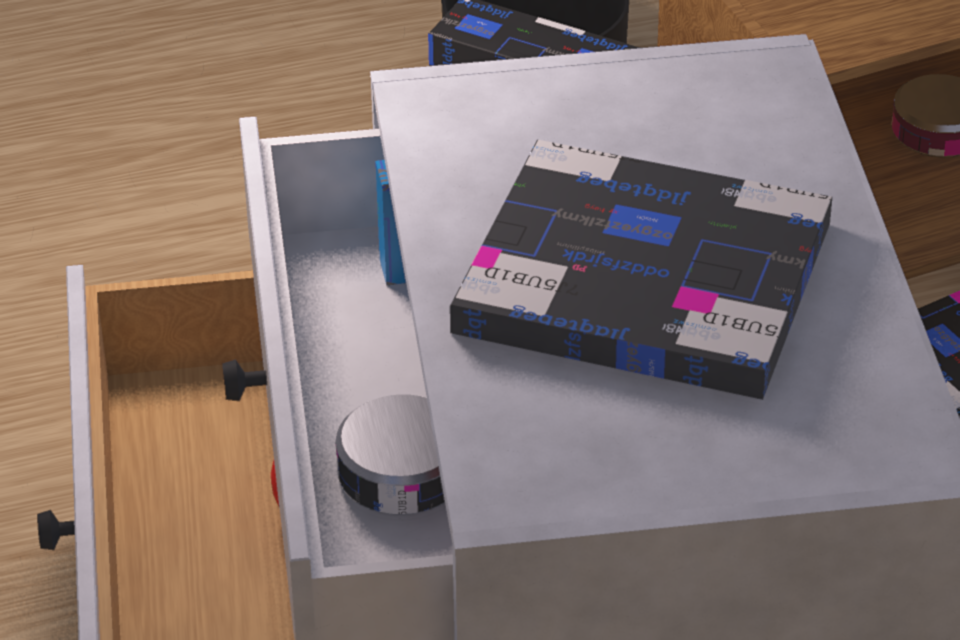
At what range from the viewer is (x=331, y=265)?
1.996m

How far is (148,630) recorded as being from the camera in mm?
1892

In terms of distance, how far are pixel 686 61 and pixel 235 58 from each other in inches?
29.38

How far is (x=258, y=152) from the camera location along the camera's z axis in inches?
76.03

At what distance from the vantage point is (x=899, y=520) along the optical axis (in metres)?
1.653

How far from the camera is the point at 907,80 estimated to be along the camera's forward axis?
8.414 feet

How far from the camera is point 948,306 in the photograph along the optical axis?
7.559ft

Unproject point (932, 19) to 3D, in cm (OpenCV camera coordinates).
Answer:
(36.1, -24.0, 224.0)

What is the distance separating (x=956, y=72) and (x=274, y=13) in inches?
25.42

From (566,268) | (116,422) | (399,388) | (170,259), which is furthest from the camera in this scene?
(170,259)

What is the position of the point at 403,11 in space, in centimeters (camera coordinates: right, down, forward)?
(-7.3, -29.5, 268.0)

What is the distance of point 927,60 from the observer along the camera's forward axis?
8.398ft

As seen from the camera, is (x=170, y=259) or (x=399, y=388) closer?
(x=399, y=388)

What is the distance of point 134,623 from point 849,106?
0.946 meters

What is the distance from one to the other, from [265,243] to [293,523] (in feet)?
0.866

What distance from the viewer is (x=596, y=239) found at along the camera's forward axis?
179.4cm

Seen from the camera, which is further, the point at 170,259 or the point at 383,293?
the point at 170,259

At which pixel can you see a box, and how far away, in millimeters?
(644, 268), 1771 millimeters
